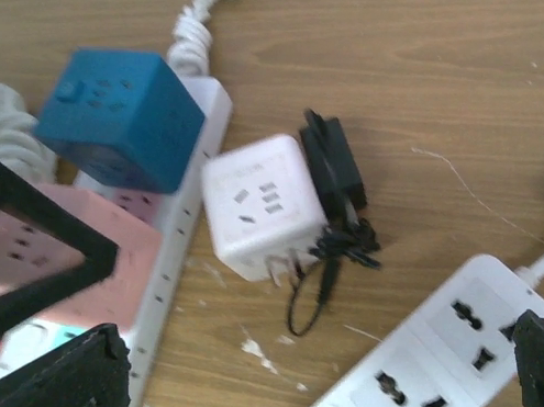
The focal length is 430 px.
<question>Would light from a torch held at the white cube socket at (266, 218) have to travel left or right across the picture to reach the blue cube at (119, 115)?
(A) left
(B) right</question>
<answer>A</answer>
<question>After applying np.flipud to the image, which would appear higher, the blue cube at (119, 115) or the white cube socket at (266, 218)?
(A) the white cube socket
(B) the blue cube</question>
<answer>A</answer>
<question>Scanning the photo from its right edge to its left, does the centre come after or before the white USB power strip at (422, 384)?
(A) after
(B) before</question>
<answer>A</answer>
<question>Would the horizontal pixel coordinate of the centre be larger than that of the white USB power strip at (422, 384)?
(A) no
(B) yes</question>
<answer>A</answer>
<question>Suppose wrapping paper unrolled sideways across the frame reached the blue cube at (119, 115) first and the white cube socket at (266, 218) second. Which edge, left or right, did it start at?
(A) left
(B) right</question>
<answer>A</answer>
